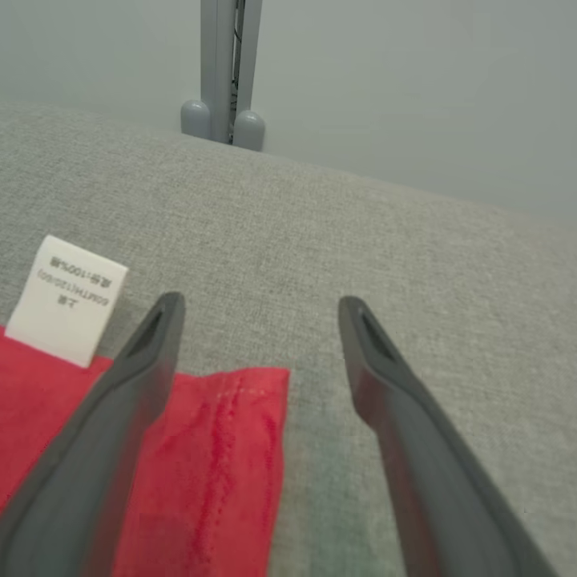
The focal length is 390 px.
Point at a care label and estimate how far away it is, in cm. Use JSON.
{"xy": [68, 298], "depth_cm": 10.8}
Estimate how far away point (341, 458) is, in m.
0.11
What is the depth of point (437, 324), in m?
0.15
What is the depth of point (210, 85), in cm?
47.1
